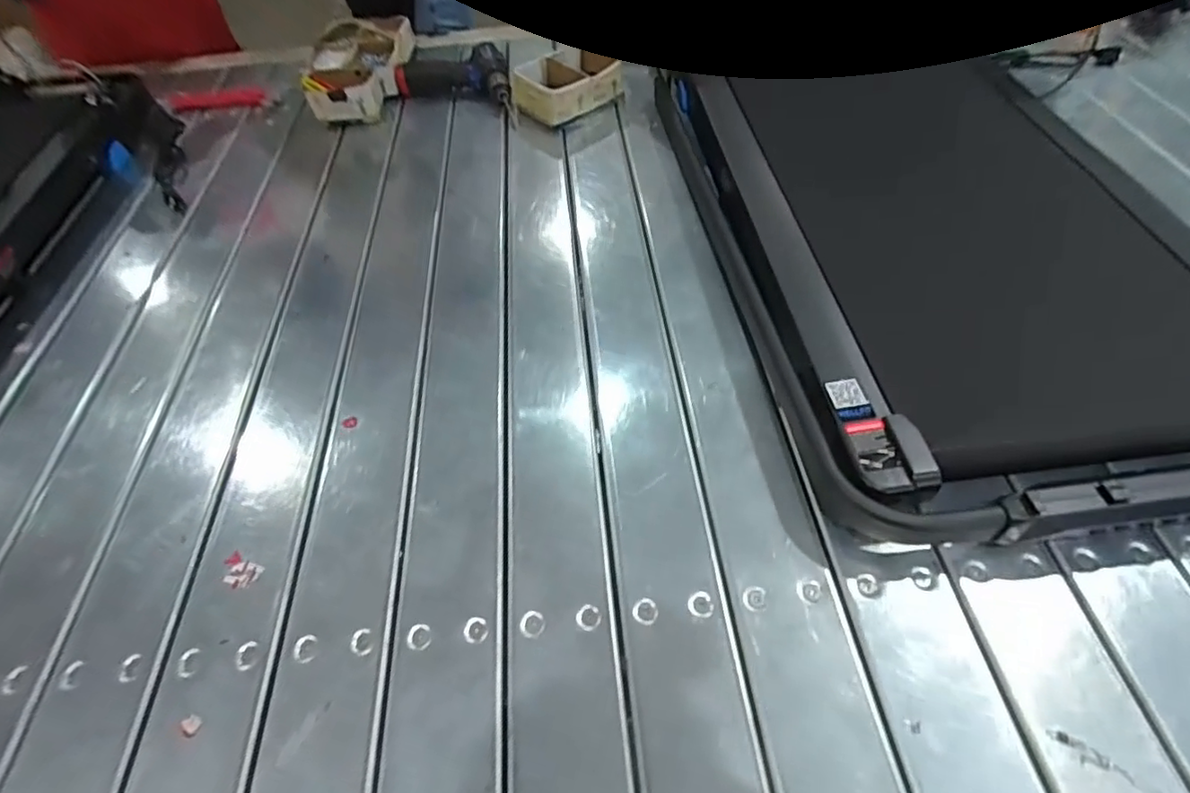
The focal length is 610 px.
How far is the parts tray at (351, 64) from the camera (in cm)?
120.4
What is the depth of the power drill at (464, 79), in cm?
114.5
